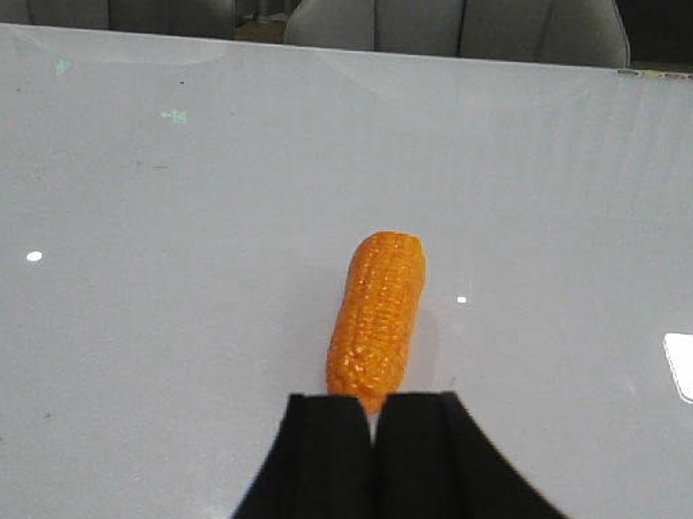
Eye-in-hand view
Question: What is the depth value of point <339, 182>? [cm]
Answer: I'd say 54.9 centimeters.

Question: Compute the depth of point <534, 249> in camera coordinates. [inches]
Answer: 18.4 inches, roughly.

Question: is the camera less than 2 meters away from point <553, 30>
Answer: yes

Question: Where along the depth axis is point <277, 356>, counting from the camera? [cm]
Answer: Roughly 36.6 centimeters.

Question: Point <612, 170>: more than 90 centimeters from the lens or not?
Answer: no

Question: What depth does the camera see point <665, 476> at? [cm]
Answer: Depth: 30.3 centimeters.

